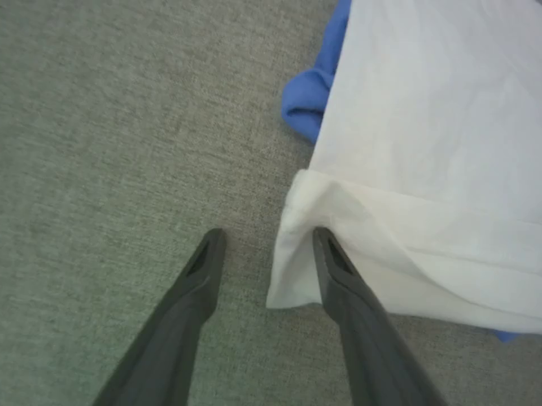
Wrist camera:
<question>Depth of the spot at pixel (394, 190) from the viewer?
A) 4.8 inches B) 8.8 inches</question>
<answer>A</answer>
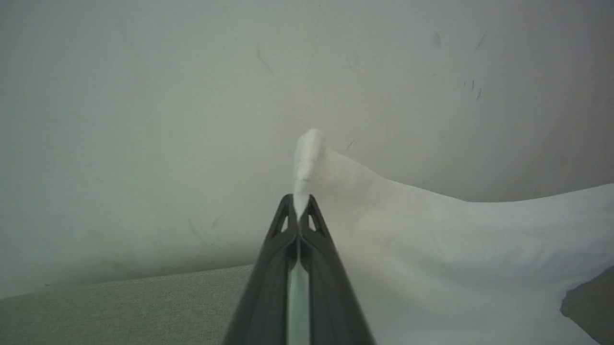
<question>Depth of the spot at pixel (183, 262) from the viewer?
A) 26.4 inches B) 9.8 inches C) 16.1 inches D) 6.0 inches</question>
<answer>C</answer>
